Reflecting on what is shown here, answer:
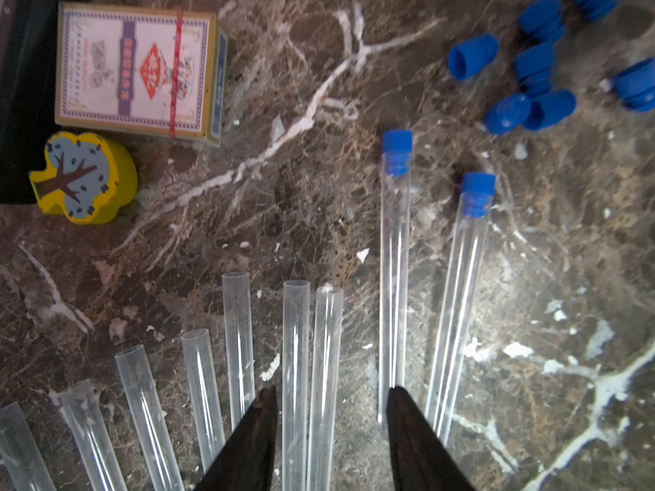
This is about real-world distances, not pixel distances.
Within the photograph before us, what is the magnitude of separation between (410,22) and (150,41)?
0.137 metres

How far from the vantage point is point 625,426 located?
0.160m

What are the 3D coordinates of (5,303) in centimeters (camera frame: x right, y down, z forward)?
(-21.5, 3.6, 19.1)

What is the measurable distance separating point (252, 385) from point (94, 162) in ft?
0.496

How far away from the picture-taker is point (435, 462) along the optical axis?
0.214 feet

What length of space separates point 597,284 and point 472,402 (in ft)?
0.298

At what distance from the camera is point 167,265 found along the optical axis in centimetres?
17.7

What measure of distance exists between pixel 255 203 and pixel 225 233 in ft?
0.083

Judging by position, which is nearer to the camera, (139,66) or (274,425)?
(274,425)

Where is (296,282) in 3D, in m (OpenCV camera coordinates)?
(-0.019, 0.020, 0.169)

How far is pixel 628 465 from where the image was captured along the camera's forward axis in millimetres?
162

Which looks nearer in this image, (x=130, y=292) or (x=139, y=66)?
(x=139, y=66)

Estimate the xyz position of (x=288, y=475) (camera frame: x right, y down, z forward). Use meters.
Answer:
(-0.025, 0.135, 0.182)

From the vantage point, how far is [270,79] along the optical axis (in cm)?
16.1

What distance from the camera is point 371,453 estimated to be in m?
0.176

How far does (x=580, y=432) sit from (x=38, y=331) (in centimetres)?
33.9

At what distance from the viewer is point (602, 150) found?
14.8cm

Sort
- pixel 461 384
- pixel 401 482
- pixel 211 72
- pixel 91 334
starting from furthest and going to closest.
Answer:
pixel 91 334
pixel 461 384
pixel 211 72
pixel 401 482

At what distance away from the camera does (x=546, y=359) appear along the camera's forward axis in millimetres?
160

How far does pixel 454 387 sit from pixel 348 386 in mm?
61

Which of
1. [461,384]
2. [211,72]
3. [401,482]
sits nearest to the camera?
[401,482]

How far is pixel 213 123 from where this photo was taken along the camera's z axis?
6.04 inches

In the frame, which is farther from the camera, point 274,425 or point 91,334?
point 91,334
